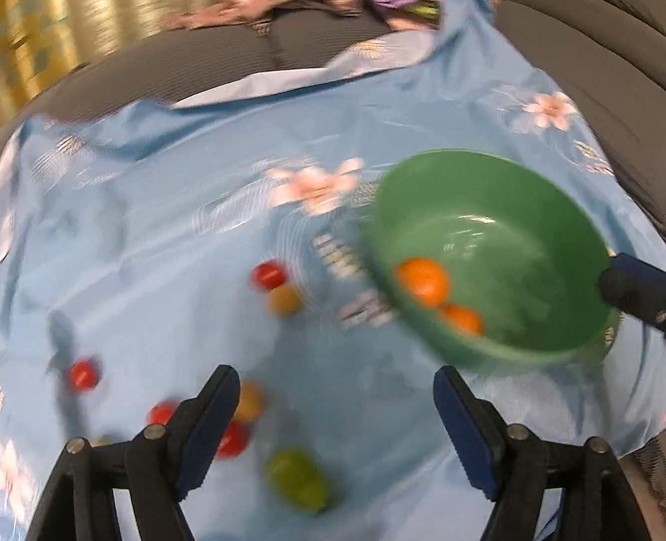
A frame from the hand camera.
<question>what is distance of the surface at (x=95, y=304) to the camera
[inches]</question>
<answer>9.1 in</answer>
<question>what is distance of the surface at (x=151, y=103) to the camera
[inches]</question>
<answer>14.4 in</answer>
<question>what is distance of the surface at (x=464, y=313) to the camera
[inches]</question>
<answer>7.7 in</answer>
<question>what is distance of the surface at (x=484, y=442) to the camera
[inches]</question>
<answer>2.5 in</answer>
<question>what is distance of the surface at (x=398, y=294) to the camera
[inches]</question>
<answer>6.8 in</answer>
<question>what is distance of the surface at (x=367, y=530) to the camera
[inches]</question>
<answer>5.1 in</answer>
